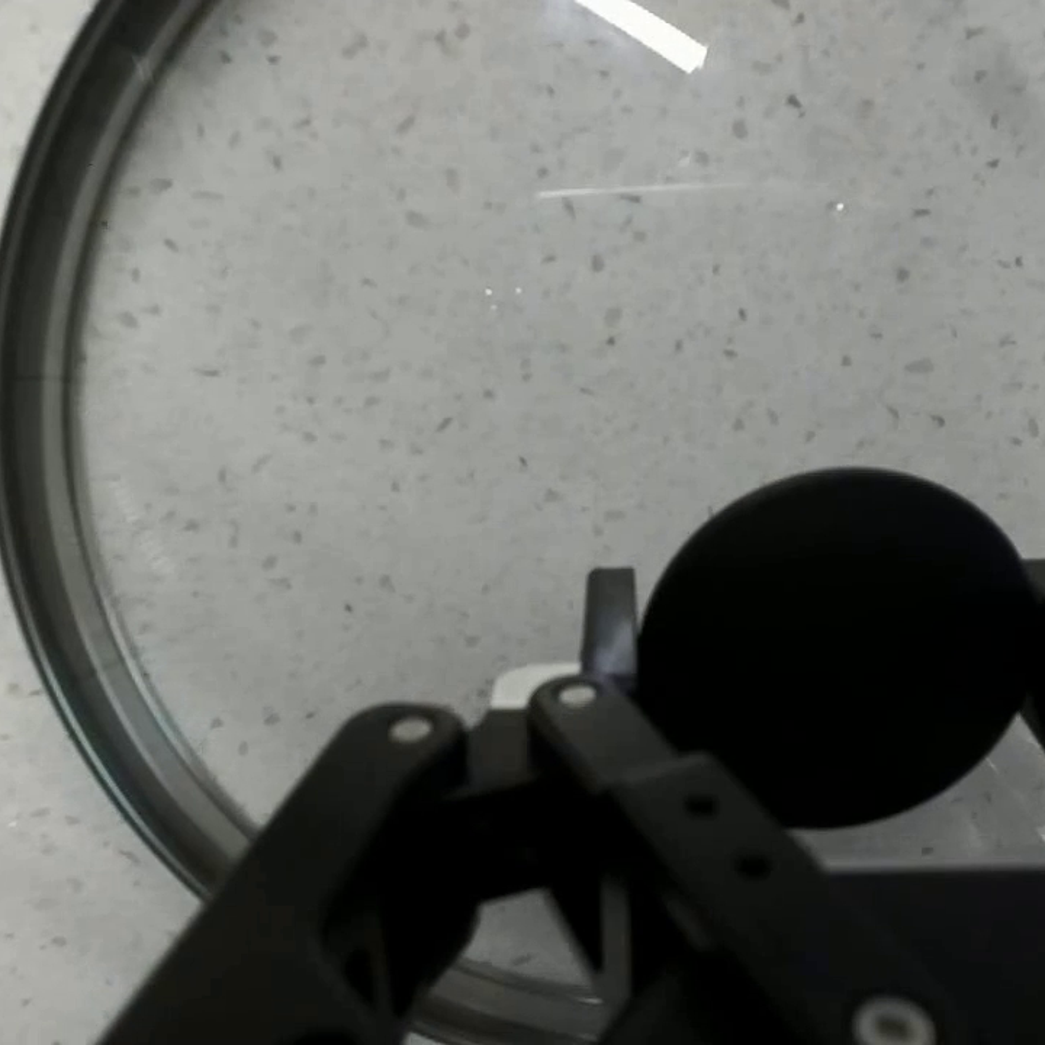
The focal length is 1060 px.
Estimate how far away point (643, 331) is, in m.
0.200
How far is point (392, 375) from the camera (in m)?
0.200
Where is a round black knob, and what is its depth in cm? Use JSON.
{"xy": [838, 713], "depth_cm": 15.1}
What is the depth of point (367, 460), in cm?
20.5
